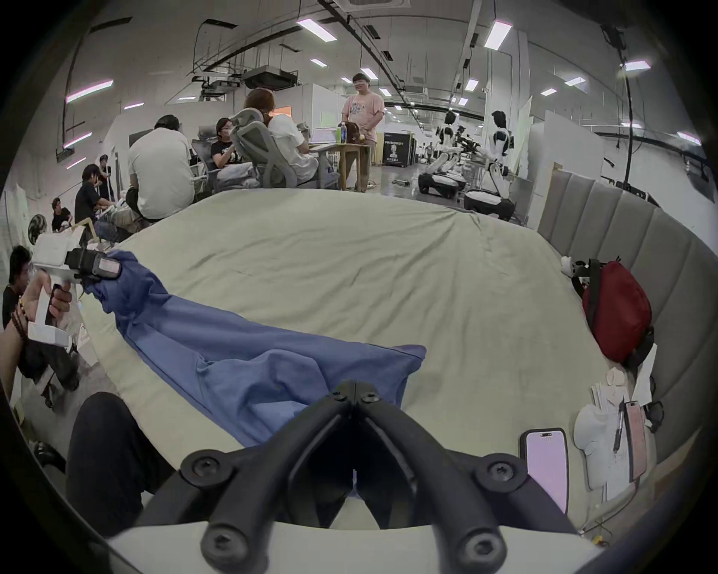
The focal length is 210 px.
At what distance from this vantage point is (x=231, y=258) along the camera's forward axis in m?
0.458

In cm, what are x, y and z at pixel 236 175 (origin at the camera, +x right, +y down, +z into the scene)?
(-104.5, -95.7, 145.7)

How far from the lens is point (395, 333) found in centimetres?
30.2

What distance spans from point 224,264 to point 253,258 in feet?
0.240

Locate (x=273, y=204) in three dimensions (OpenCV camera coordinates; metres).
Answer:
(-0.367, -0.355, 0.828)

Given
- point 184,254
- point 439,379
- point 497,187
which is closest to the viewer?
point 439,379

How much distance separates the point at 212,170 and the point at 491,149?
3179 mm

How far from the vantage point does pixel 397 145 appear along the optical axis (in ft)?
18.410

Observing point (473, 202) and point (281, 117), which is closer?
point (281, 117)

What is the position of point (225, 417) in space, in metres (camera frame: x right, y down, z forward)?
(-0.141, 0.138, 0.169)

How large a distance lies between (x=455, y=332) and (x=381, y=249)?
0.924 feet

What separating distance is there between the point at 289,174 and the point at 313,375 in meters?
1.413

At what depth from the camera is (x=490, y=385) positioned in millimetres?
228

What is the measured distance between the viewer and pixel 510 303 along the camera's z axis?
36.4cm

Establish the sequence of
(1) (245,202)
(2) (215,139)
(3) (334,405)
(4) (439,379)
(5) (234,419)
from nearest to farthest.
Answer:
1. (3) (334,405)
2. (5) (234,419)
3. (4) (439,379)
4. (1) (245,202)
5. (2) (215,139)

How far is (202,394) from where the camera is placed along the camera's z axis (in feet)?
0.592

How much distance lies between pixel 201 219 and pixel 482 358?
104.5cm

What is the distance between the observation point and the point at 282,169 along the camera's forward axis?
1.206m

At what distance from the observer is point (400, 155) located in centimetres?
575.6

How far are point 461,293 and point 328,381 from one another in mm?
310

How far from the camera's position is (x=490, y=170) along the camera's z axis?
224.1cm

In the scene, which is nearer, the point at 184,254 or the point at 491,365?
the point at 491,365

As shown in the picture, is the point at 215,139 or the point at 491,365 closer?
the point at 491,365
